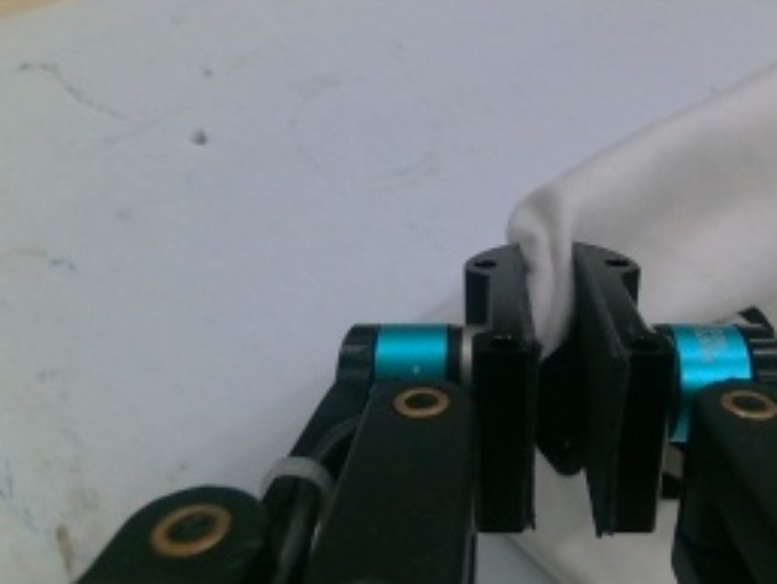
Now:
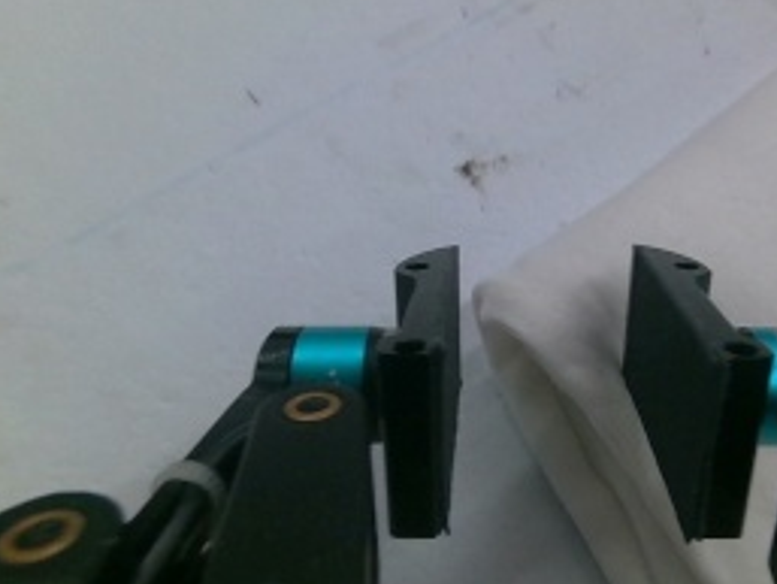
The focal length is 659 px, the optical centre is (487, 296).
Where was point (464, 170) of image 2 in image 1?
hidden
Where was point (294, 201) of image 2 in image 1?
hidden
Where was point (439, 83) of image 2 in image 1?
hidden
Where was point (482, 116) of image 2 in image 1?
hidden
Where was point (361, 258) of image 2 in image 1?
hidden
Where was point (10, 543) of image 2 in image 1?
on the gripper
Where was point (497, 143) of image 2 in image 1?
hidden
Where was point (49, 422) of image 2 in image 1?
out of view
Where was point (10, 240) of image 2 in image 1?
hidden
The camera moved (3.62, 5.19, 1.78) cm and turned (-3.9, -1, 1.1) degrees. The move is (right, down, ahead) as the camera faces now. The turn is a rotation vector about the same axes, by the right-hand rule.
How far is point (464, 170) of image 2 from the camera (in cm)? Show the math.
In image 1: hidden, so can't triangulate
Depth ~ 15.9 cm
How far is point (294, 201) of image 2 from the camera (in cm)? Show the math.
In image 1: hidden, so can't triangulate
Depth ~ 15.0 cm
